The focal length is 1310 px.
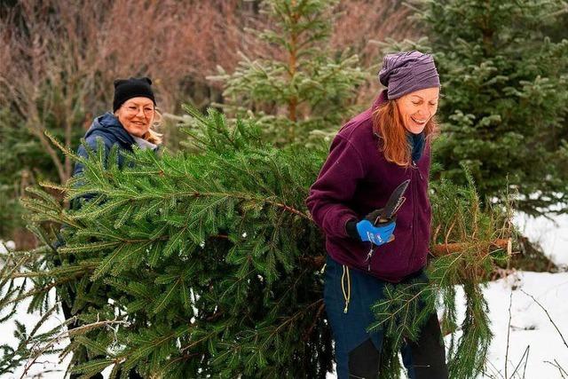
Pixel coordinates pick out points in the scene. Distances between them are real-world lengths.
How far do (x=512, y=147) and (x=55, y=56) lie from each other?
13.9 m

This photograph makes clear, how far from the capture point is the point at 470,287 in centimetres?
585

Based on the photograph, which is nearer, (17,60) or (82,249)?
(82,249)

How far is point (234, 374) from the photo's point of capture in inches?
239

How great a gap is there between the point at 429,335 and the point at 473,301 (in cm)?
32

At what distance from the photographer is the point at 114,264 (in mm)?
6078

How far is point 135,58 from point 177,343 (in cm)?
1899

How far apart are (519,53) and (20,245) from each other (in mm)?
9870

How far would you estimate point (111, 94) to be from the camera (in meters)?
26.0

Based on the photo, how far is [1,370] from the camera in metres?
6.53

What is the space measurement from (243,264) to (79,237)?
1.15 meters

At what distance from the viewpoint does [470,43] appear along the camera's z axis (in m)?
13.5

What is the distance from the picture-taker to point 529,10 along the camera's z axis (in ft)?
42.1

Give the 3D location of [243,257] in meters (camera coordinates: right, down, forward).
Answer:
(-0.18, 0.30, 5.67)

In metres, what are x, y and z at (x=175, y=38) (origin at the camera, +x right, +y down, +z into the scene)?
(-2.19, -3.04, 26.36)

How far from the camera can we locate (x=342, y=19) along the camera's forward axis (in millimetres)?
25000

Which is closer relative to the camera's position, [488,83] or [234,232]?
[234,232]

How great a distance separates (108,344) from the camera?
6078mm

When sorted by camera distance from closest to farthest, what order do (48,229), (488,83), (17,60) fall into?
(488,83) < (48,229) < (17,60)

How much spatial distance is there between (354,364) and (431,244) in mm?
1012

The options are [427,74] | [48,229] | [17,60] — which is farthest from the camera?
[17,60]

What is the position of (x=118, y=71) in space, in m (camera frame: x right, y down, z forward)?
(-3.14, -2.24, 24.81)

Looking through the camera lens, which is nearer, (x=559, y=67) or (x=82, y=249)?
(x=82, y=249)
